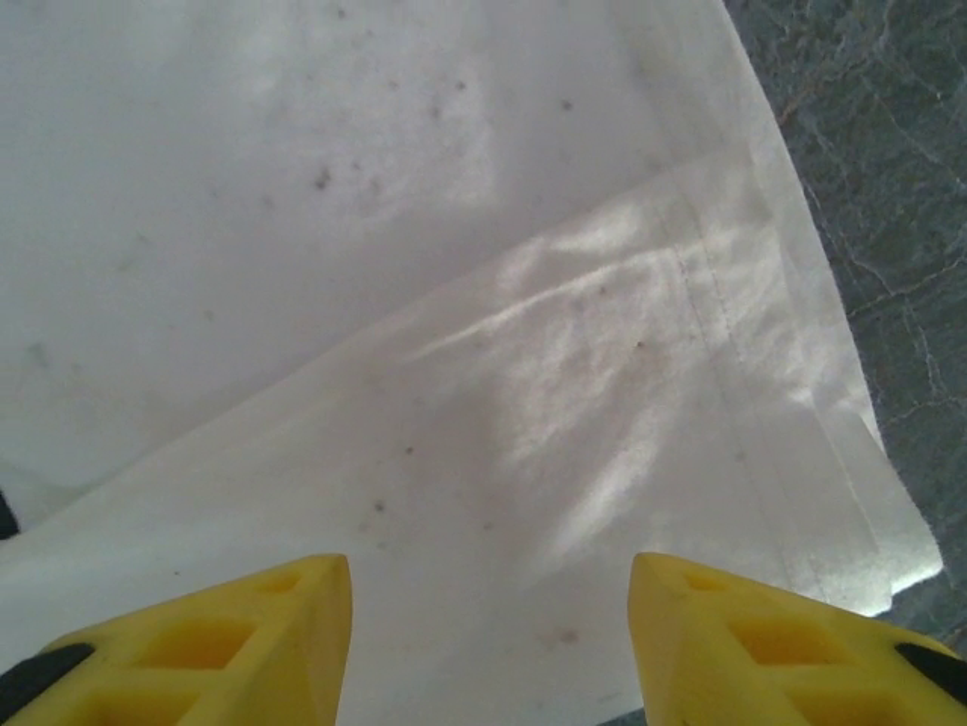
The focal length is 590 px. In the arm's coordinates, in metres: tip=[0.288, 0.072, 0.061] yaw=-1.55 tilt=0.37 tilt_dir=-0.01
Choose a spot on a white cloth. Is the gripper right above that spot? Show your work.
White cloth: at (615, 389)
Going straight down, the gripper lands at: (489, 487)
Offset right in the picture ~ 0.030 m
Offset up in the picture ~ 0.023 m
Picture right, in the arm's axes = (cos(yaw), sin(yaw)) = (cos(-1.55), sin(-1.55)) = (0.021, -1.000)
Picture up, in the arm's axes = (-sin(yaw), cos(yaw)) = (1.000, 0.021)
Move = offset right * picture right + offset up * picture up = 0.030 * (0.021, -1.000) + 0.023 * (1.000, 0.021) = (0.024, -0.030) m
New position = tip + move = (0.288, 0.072) + (0.024, -0.030) = (0.312, 0.042) m
Distance to move = sqrt(0.024**2 + (-0.030)**2) = 0.038 m
Lined up (within 0.02 m)? 0.038 >= 0.02, so no
